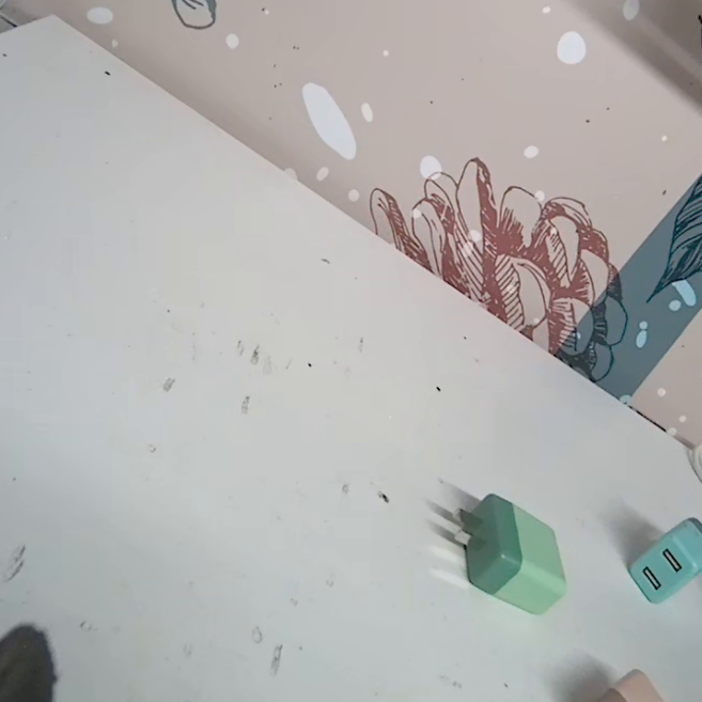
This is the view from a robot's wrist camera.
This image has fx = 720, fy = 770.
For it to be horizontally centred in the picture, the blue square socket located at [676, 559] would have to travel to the left.
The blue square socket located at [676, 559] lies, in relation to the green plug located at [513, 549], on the right side of it in the image.
